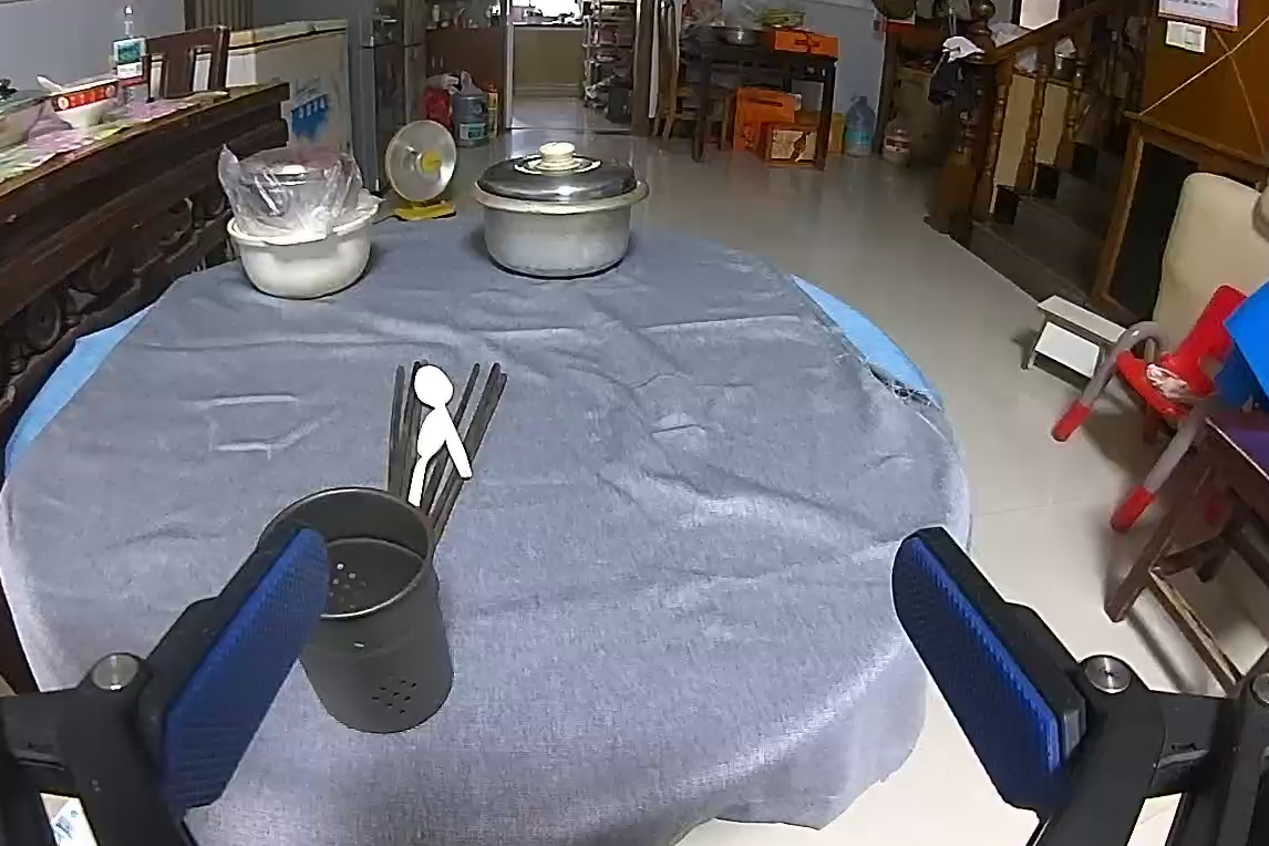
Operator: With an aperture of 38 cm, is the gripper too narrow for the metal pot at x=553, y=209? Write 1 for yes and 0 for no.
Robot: 0
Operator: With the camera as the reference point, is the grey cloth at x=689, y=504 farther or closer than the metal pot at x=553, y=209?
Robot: closer
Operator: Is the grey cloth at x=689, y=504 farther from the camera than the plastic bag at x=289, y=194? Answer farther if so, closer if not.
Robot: closer
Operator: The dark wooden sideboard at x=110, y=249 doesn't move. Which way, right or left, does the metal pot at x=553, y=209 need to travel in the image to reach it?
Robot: left
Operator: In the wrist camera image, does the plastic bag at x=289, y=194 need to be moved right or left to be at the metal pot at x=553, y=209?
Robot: right
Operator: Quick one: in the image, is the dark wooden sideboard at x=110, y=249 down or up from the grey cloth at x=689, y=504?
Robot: up
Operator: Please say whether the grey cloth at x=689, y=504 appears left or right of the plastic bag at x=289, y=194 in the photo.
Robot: right
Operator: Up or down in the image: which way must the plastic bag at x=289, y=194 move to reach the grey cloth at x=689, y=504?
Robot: down
